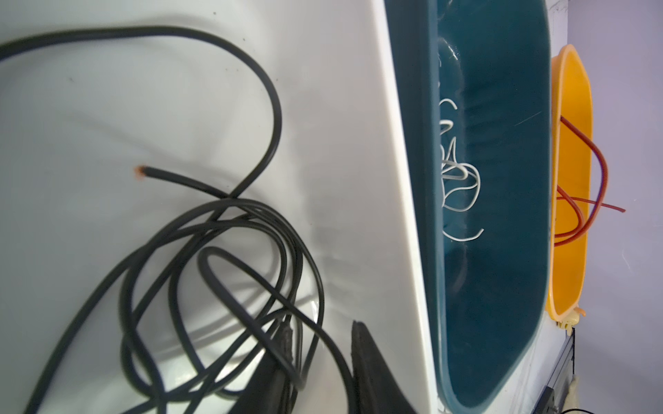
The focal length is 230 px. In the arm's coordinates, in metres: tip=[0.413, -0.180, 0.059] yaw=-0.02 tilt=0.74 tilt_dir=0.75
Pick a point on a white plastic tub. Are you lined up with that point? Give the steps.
White plastic tub: at (107, 107)
Where the gripper would land if lowered vertically: (291, 311)
Gap right in the image ≈ -0.071 m
Gap up in the image ≈ 0.082 m
Image right, in the arm's axes = (cos(yaw), sin(yaw)) = (cos(-0.02), sin(-0.02)) = (1.000, -0.020)
Image up, in the arm's axes = (-sin(yaw), cos(yaw)) = (0.020, 1.000)
Move = gap right × image right + gap up × image up = -0.071 × (1.000, -0.020) + 0.082 × (0.020, 1.000) = (-0.069, 0.083) m
Target = tip + move = (0.413, -0.180) + (-0.069, 0.083) = (0.344, -0.097) m
Length of the move = √((-0.069)² + 0.083²) = 0.108 m
Lined up (within 0.02 m)? 0.108 ≥ 0.02, so no
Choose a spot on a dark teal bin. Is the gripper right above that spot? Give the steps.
Dark teal bin: at (487, 275)
Where the gripper would land if lowered vertically: (291, 311)
Gap right in the image ≈ 0.190 m
Gap up in the image ≈ -0.007 m, ignoring height (the point only appears above the landing spot because of the viewpoint)
Image right, in the arm's axes = (cos(yaw), sin(yaw)) = (cos(-0.02), sin(-0.02)) = (1.000, -0.020)
Image up, in the arm's axes = (-sin(yaw), cos(yaw)) = (0.020, 1.000)
Move = gap right × image right + gap up × image up = 0.190 × (1.000, -0.020) + (-0.007) × (0.020, 1.000) = (0.190, -0.011) m
Target = tip + move = (0.413, -0.180) + (0.190, -0.011) = (0.603, -0.191) m
Length of the move = √(0.190² + (-0.011)²) = 0.190 m
Lined up (within 0.02 m)? 0.190 ≥ 0.02, so no
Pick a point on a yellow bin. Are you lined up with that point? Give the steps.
Yellow bin: at (572, 89)
Where the gripper would land if lowered vertically: (291, 311)
Gap right in the image ≈ 0.344 m
Gap up in the image ≈ 0.182 m
Image right, in the arm's axes = (cos(yaw), sin(yaw)) = (cos(-0.02), sin(-0.02)) = (1.000, -0.020)
Image up, in the arm's axes = (-sin(yaw), cos(yaw)) = (0.020, 1.000)
Move = gap right × image right + gap up × image up = 0.344 × (1.000, -0.020) + 0.182 × (0.020, 1.000) = (0.348, 0.175) m
Target = tip + move = (0.413, -0.180) + (0.348, 0.175) = (0.761, -0.005) m
Length of the move = √(0.348² + 0.175²) = 0.390 m
Lined up (within 0.02 m)? 0.390 ≥ 0.02, so no
